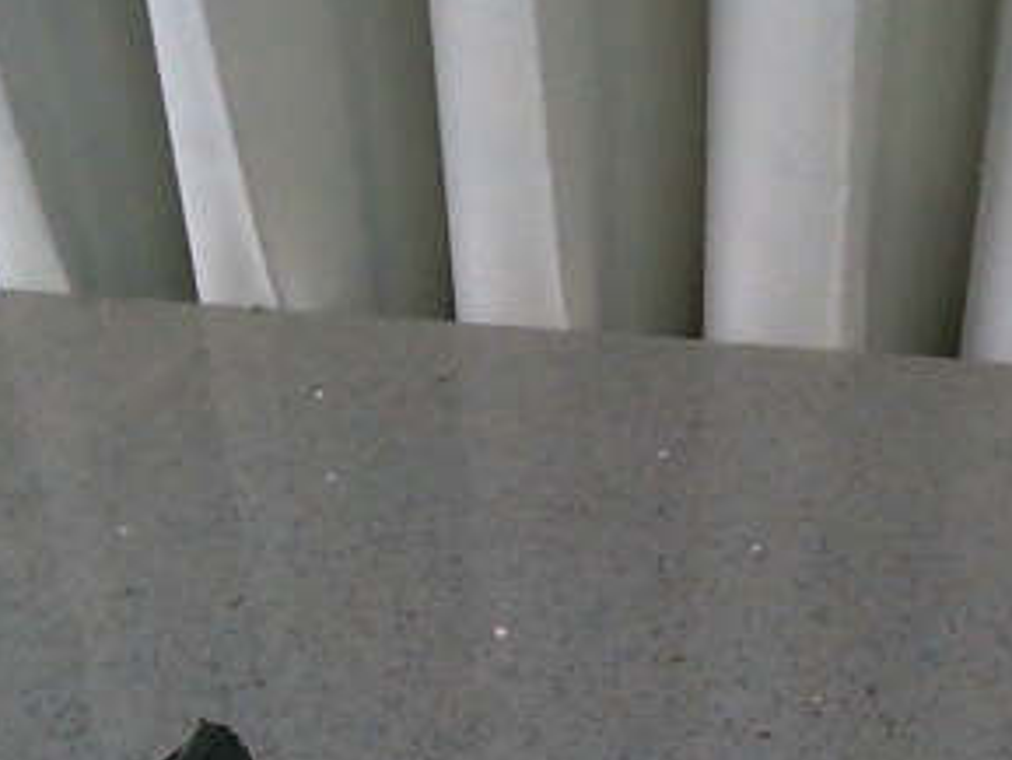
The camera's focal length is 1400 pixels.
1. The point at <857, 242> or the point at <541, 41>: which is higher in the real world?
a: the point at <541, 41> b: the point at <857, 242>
a
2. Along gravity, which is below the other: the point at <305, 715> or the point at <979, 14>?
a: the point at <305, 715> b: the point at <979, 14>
a
